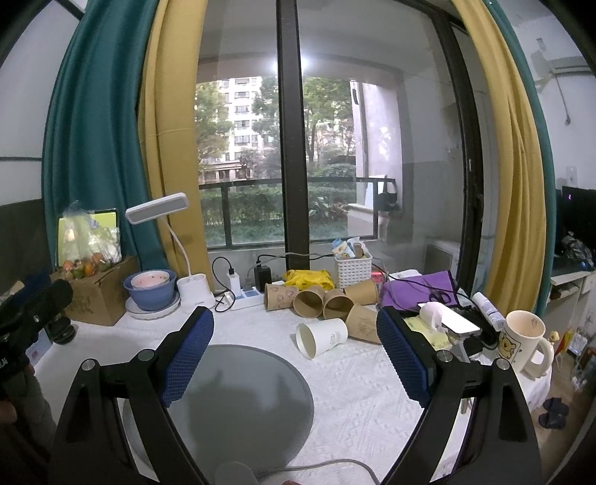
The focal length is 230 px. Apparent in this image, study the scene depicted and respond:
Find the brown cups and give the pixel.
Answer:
(320,300)

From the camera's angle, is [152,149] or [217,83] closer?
[152,149]

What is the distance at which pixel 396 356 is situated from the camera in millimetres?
83

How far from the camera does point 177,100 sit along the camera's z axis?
456mm

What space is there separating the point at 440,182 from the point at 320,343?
0.87 metres

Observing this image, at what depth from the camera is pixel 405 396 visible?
0.27 m

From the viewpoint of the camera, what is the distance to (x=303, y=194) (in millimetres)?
694

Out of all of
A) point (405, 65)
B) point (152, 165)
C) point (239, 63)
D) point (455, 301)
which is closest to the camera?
point (455, 301)

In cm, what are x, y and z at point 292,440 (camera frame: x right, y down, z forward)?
(-0.2, 25.7, 21.9)

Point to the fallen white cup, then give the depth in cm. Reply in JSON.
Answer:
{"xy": [322, 338], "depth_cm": 37.6}

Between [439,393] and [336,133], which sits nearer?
[439,393]

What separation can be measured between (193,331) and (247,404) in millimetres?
286

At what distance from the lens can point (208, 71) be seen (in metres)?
0.58

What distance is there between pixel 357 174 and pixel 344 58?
459 mm

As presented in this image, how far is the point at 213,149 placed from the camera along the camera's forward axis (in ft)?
2.18

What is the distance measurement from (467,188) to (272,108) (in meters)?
0.90

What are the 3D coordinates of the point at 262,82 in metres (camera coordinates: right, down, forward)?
(-0.110, -0.548, 0.636)

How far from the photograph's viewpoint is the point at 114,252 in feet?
1.74

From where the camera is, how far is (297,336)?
1.399 ft
